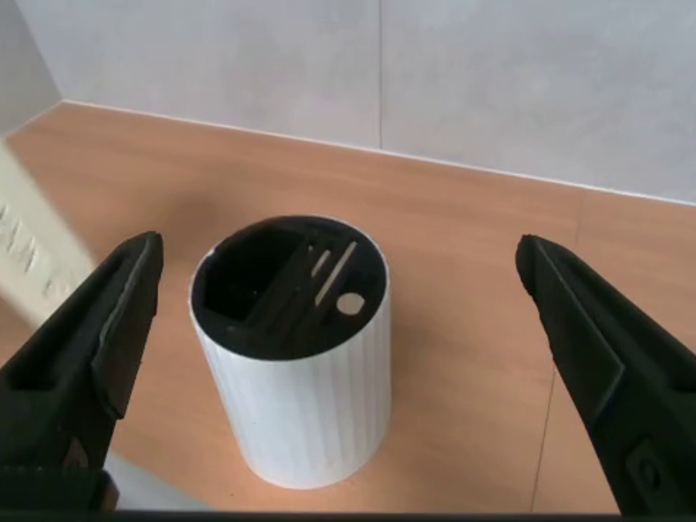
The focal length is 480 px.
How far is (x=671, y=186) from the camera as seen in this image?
672 millimetres

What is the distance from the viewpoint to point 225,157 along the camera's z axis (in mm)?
864

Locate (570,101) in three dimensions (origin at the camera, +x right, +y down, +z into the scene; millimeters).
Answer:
(292, -210, 652)

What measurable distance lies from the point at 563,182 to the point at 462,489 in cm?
48.2

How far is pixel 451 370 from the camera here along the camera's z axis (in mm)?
533

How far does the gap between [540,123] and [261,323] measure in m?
0.54

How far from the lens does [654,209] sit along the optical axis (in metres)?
0.69

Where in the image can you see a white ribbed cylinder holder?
(303, 392)

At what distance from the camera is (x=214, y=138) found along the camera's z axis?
901 mm

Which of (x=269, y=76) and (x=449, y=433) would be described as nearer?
(x=449, y=433)

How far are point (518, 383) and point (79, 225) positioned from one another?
2.341 ft

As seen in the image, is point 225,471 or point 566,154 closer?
point 225,471

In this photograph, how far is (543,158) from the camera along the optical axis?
719 mm

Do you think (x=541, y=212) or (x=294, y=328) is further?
(x=541, y=212)

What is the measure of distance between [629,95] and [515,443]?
0.45 metres

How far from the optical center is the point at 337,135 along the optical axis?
2.765ft

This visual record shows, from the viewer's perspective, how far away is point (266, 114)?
0.88 m

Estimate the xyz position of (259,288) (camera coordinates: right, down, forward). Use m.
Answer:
(-0.072, 0.023, 0.378)
